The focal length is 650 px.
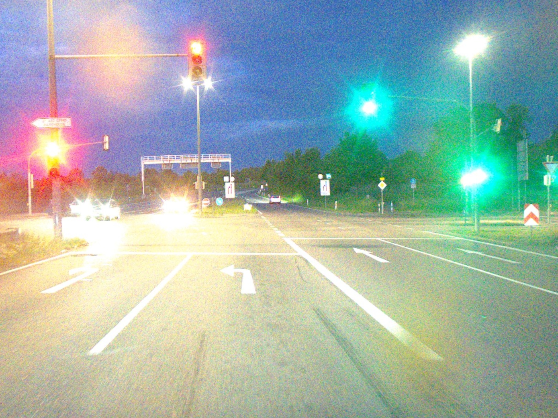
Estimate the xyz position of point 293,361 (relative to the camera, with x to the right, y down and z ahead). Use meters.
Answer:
(0.14, 1.44, 6.46)

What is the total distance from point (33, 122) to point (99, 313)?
14.5m

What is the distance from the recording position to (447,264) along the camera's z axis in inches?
660

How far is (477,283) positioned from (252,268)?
5.14m

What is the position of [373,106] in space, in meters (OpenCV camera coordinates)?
(4.35, -4.51, 30.08)

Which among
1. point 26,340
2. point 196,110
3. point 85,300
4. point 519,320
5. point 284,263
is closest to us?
point 26,340

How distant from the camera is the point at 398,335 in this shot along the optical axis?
7774 millimetres

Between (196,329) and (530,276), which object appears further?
(530,276)

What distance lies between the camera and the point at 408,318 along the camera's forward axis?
29.5 feet

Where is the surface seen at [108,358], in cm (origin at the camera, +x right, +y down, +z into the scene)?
(-172, 144, 644)

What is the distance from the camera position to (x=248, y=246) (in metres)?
22.3

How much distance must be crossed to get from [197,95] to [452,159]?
30857 millimetres

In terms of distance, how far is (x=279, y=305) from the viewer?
994 cm

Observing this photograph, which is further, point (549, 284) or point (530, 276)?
point (530, 276)

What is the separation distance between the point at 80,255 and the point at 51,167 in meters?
4.31

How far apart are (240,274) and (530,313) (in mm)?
6490

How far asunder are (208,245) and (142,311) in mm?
13677

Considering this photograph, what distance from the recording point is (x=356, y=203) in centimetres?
7755

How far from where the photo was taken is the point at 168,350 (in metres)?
6.86

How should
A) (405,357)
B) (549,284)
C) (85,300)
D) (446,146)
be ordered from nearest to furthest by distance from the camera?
(405,357) → (85,300) → (549,284) → (446,146)

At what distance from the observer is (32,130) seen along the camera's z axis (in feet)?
71.3

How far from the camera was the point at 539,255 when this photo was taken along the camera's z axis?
64.3ft
